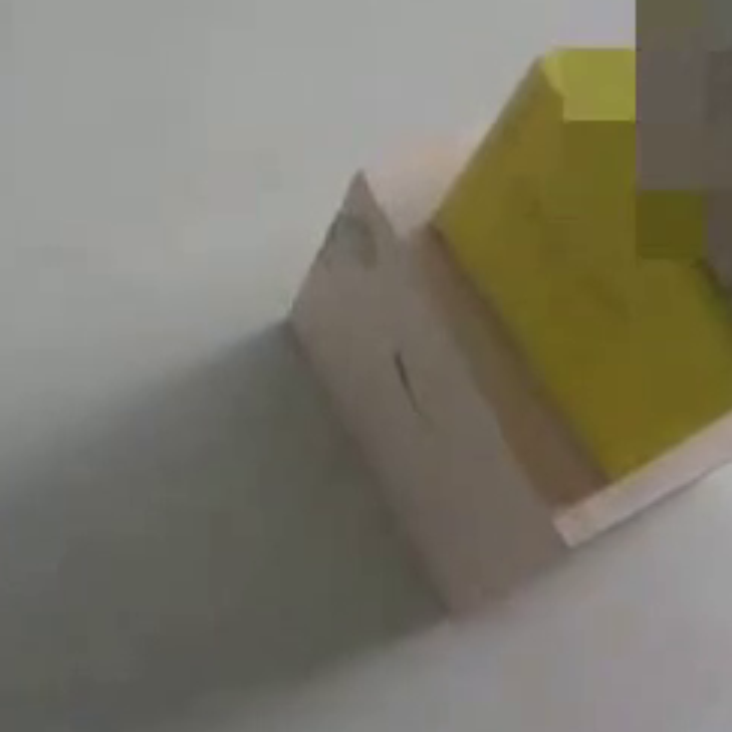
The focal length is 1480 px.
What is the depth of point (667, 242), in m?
0.22
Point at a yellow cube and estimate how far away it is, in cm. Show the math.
Position in the image: (634, 344)
Edges: (513, 97), (685, 439)
Span in the image = sqrt((685 - 513)^2 + (439 - 97)^2) = 383 px
Physical span: about 6.0 cm
Depth = focal length * physical span / span in the image = 1480 * 6.0 / 383 = 23.2 cm
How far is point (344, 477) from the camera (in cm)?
33.9
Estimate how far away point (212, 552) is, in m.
0.33
